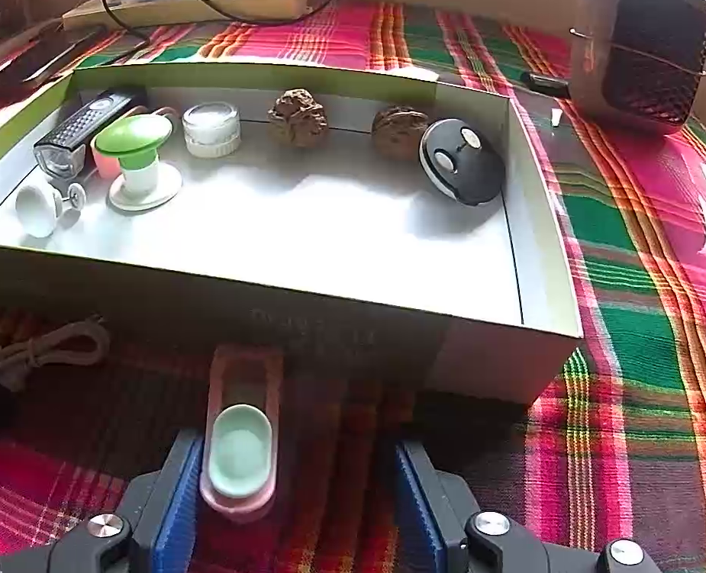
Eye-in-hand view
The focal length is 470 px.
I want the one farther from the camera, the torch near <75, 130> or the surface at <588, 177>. the surface at <588, 177>
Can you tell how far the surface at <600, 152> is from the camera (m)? 0.262 m
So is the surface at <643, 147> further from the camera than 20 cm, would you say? yep
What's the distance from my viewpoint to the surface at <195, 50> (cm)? 31.4 cm
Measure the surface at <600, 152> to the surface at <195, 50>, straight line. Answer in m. 0.296 m
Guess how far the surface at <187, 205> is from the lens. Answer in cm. 18.6 cm
